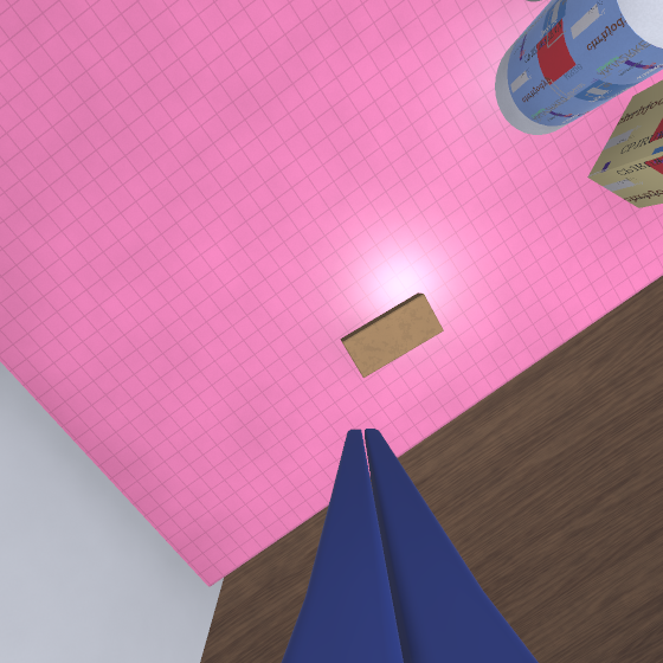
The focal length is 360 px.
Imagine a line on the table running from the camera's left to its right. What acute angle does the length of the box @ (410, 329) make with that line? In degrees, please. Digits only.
31
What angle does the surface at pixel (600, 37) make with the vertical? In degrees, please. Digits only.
0
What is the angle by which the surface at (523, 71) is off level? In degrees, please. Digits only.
90
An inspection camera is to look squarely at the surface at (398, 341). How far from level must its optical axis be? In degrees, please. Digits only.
90
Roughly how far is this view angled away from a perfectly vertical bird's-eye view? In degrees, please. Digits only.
10
